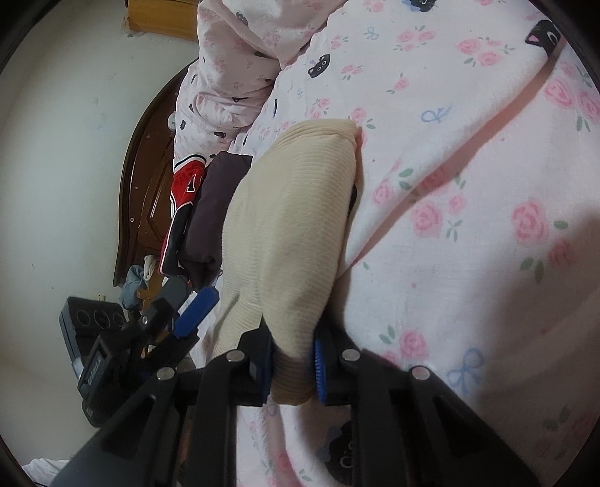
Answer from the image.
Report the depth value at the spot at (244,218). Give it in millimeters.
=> About 159 mm from the camera.
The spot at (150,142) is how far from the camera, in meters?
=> 1.135 m from the camera.
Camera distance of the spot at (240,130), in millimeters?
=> Depth: 515 mm.
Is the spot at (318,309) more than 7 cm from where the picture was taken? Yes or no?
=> yes
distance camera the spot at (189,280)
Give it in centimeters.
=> Estimated at 30.5 cm.
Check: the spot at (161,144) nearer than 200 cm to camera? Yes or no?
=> yes
